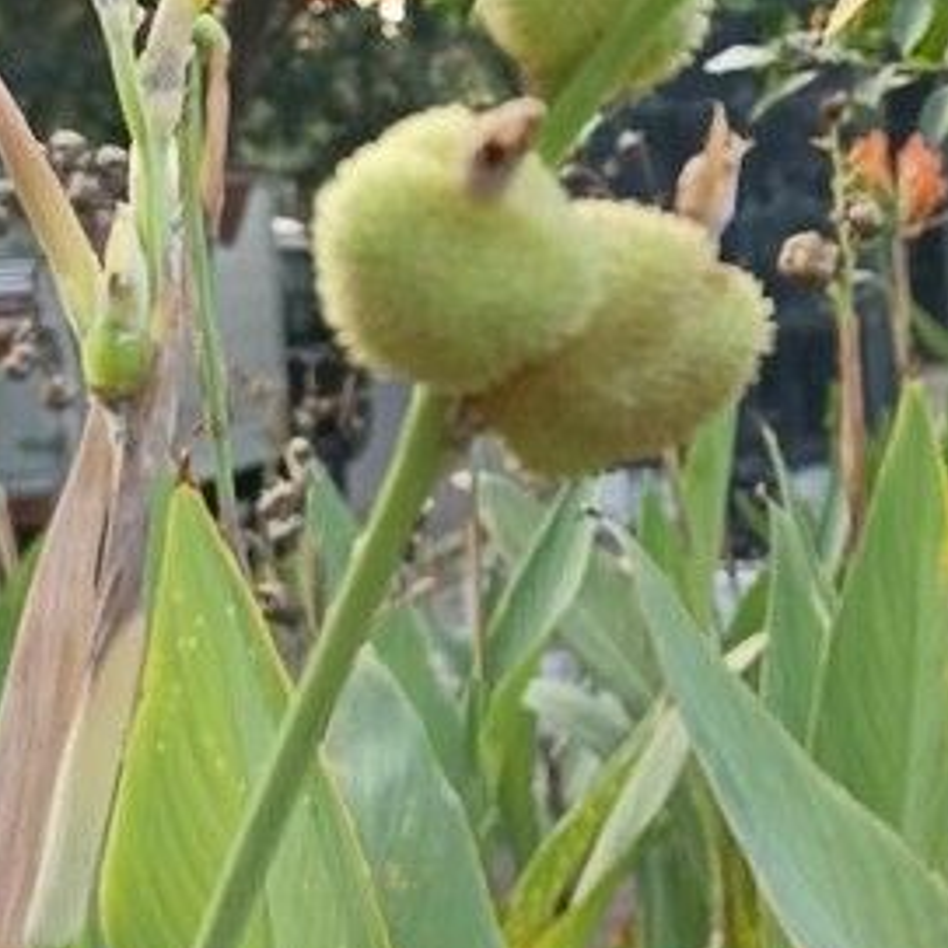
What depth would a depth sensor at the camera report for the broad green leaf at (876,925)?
approx. 23.0 inches

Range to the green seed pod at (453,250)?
approx. 16.0 inches

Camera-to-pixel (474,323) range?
approx. 15.9 inches

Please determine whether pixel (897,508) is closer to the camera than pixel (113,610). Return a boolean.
false

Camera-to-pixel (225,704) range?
approx. 23.1 inches

